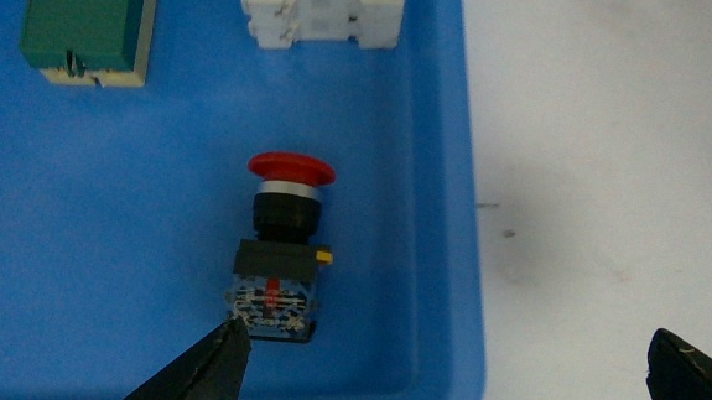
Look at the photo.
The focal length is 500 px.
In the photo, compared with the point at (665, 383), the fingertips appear higher.
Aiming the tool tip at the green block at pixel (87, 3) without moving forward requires 14.7 centimetres to the left and 4.4 centimetres up.
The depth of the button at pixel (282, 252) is 19.7 centimetres.
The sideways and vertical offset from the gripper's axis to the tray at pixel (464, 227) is 2.1 centimetres to the right and 4.0 centimetres down.
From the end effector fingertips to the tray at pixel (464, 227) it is 11.5 centimetres.
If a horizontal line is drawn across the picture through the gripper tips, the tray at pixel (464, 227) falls above it.
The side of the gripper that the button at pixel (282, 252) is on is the left.
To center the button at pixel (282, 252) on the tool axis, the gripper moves 5.3 centimetres to the left and 4.0 centimetres down.
